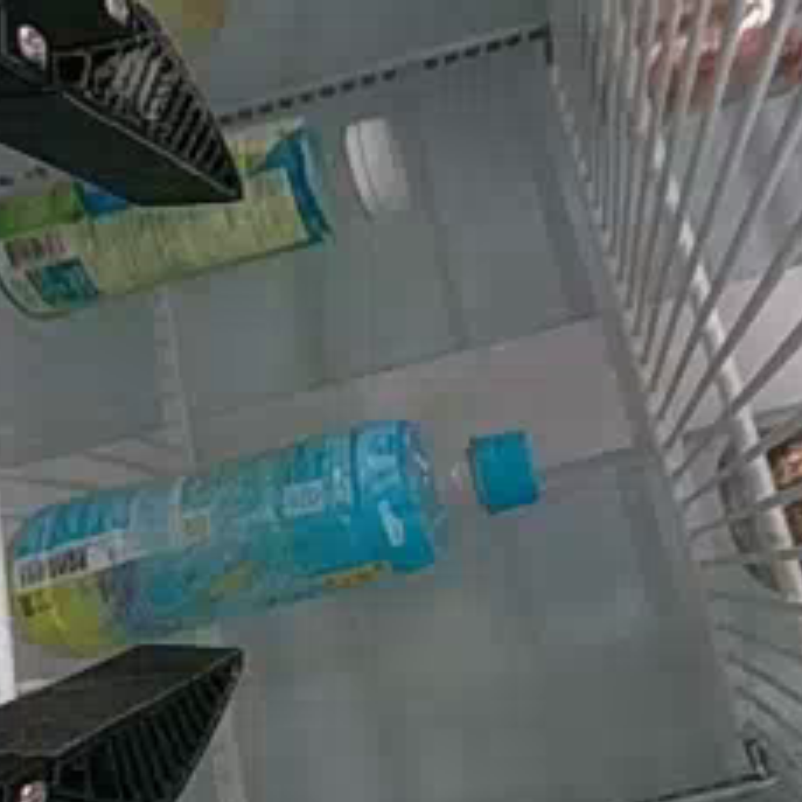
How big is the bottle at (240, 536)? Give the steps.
True span ≈ 20.1 cm
Opposite edges: (10, 595), (530, 463)
Span in pixels = √((530 - 10)² + (595 - 463)²) = 536 px
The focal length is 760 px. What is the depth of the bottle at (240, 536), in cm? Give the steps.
Depth = focal length · true span / span in pixels = 760 · 20.1 / 536 = 28.5 cm
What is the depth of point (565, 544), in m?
0.46
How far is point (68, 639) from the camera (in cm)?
28.6
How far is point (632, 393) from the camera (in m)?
0.46
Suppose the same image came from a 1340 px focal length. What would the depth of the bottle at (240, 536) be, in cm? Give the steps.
Depth = focal length · true span / span in pixels = 1340 · 20.1 / 536 = 50.3 cm
